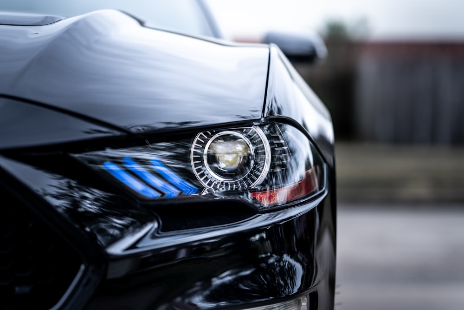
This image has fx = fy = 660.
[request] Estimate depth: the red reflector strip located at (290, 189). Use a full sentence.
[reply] Relative to the camera, the red reflector strip located at (290, 189) sits at a depth of 4.1 ft.
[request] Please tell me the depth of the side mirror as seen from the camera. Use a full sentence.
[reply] The side mirror sits 7.7 ft from the camera.
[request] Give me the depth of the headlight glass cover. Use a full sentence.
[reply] The picture puts the headlight glass cover at a depth of 4.0 ft.
